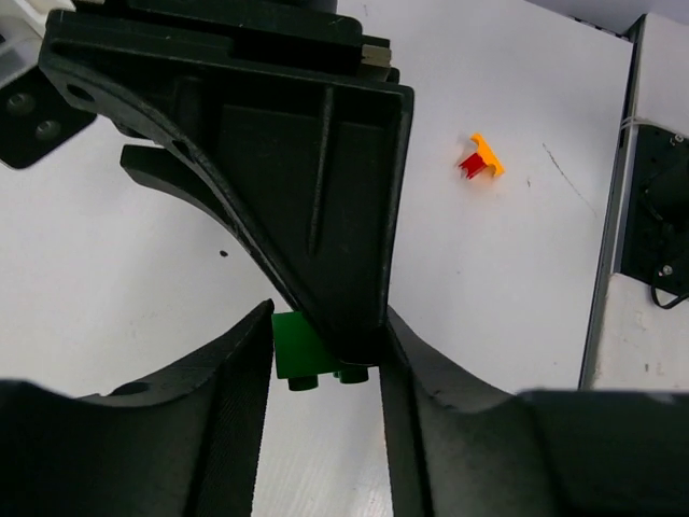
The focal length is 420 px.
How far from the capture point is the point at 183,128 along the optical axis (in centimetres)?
11.4

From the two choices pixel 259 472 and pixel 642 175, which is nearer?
pixel 259 472

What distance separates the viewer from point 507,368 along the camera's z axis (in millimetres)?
383

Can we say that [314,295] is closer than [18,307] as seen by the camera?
Yes

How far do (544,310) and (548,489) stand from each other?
1.373 feet

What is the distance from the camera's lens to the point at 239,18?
119mm

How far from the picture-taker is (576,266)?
0.43 metres

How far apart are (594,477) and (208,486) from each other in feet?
0.21

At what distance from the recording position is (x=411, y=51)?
49.6cm

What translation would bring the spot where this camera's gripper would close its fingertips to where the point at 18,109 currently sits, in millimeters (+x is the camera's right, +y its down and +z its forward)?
(-111, -73, 1)

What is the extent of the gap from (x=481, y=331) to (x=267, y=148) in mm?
324

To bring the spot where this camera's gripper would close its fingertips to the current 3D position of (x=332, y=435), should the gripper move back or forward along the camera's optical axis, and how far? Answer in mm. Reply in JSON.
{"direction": "forward", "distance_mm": 198}

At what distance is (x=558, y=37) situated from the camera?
534 millimetres

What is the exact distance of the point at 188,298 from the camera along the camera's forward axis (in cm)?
36.9

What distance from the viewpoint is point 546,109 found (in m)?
0.49

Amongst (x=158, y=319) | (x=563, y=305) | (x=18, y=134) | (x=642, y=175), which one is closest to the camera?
(x=18, y=134)

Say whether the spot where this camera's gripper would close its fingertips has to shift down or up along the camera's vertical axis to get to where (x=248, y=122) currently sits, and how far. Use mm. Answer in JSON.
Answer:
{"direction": "up", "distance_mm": 58}

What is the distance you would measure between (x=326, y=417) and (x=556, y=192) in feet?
1.10

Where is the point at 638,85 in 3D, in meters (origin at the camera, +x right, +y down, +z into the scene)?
(0.363, -0.215, 0.511)

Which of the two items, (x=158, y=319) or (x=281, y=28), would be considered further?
(x=158, y=319)

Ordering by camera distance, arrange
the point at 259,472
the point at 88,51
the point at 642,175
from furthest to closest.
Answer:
the point at 642,175 → the point at 259,472 → the point at 88,51

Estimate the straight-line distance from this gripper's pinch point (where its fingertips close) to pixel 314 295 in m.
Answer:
0.03

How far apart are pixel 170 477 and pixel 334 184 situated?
86mm

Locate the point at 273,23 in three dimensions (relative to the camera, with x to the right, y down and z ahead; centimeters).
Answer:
(-2.0, -6.9, 12.1)

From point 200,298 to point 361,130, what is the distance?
0.29 meters

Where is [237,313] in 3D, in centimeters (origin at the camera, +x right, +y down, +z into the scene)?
(-9.3, 4.6, 37.0)

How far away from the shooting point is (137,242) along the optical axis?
0.38 metres
